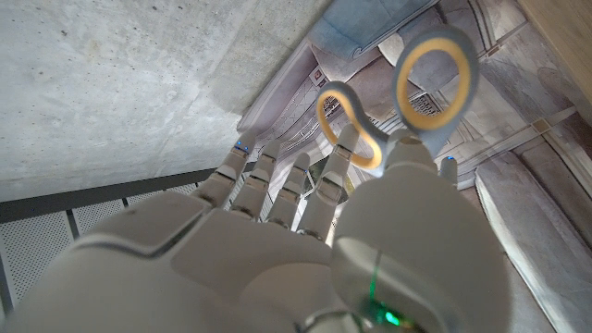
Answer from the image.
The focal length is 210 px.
Give the depth of the point at (124, 185) relative to the camera. Answer: 44.1 in
Give the depth of the point at (543, 233) relative to the camera. Answer: 17.3 in
Give the depth of the point at (536, 21) relative to the camera. Answer: 16.2 in
Give the depth of the point at (434, 58) relative to the camera. Answer: 20.9 in
Give the depth of the point at (311, 43) relative to the camera. Answer: 28.2 in
